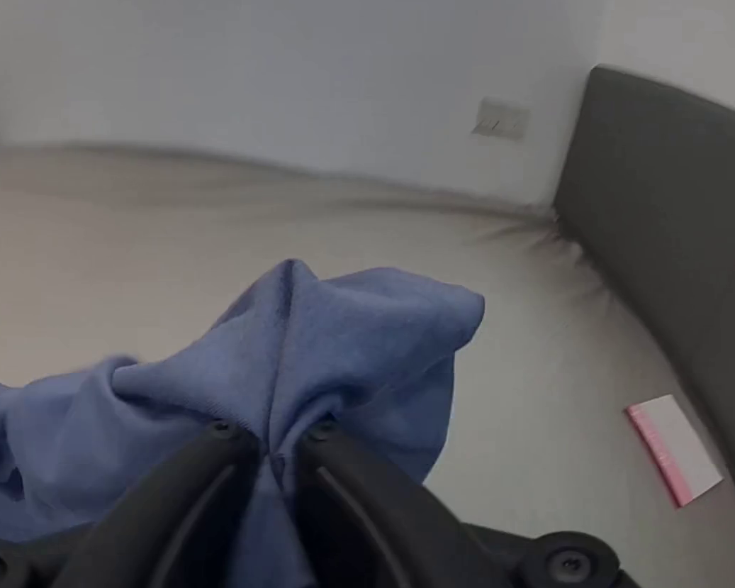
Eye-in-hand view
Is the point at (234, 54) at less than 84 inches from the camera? yes
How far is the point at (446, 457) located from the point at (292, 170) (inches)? 36.5
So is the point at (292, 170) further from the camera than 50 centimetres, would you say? yes
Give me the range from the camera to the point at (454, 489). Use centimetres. 46.2
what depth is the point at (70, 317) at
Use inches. 20.3
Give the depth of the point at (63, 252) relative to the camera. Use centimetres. 63.2
